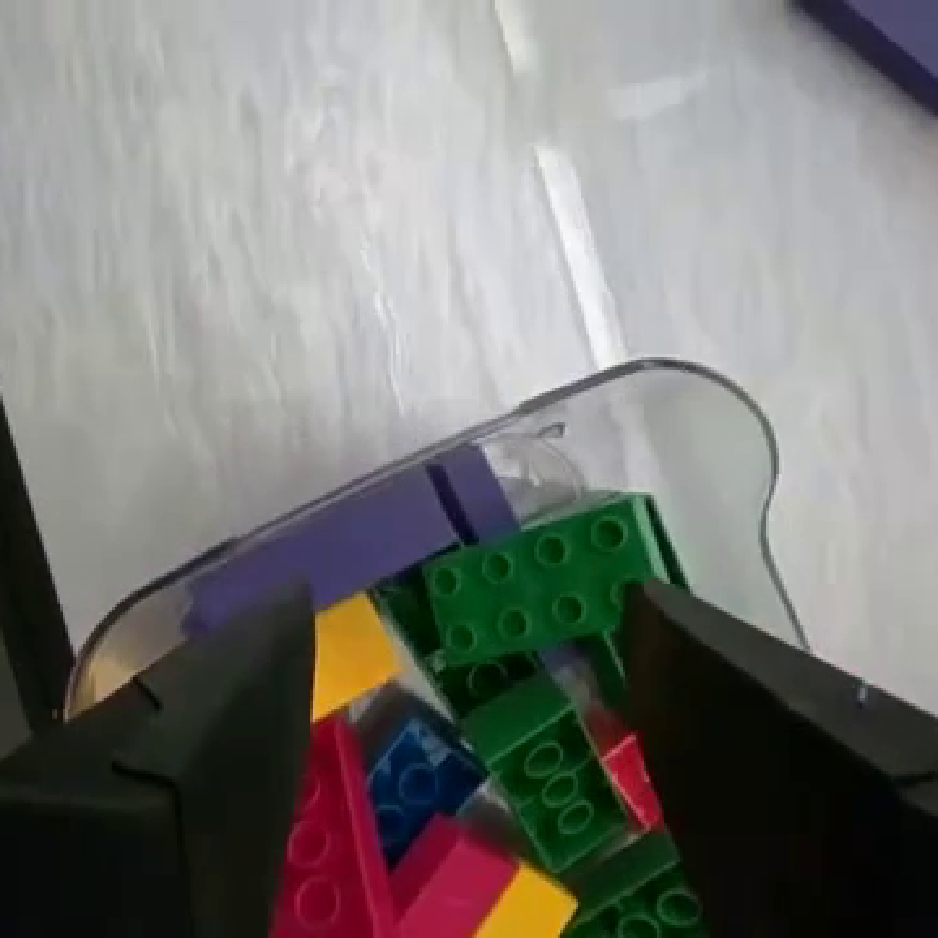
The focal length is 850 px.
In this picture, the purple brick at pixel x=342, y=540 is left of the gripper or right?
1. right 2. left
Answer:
2.
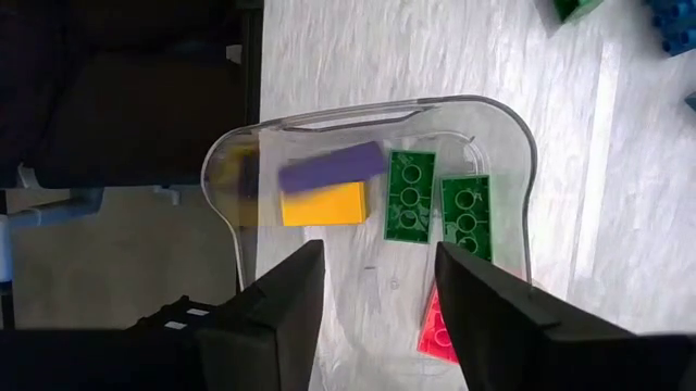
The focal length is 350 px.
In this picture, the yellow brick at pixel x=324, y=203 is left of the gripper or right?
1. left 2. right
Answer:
1.
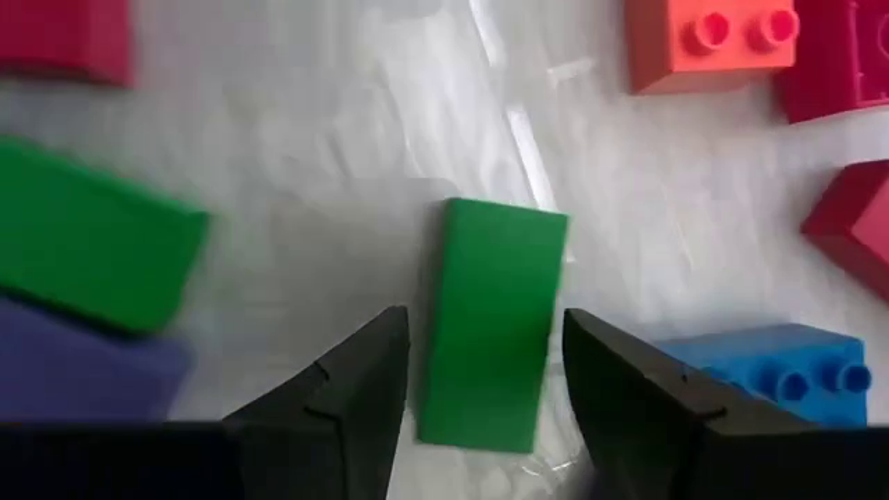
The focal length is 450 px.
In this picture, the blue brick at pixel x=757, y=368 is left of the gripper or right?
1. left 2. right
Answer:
2.
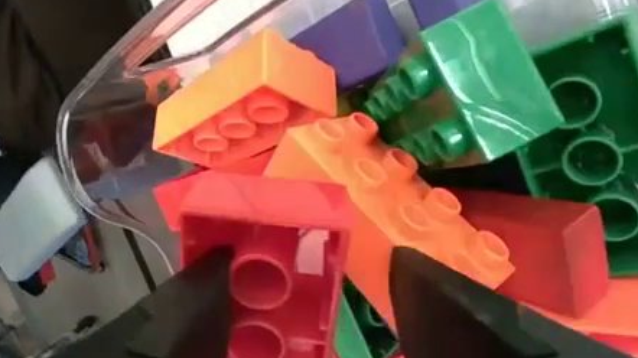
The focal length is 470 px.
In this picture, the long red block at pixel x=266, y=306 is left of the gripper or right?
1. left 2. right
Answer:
1.
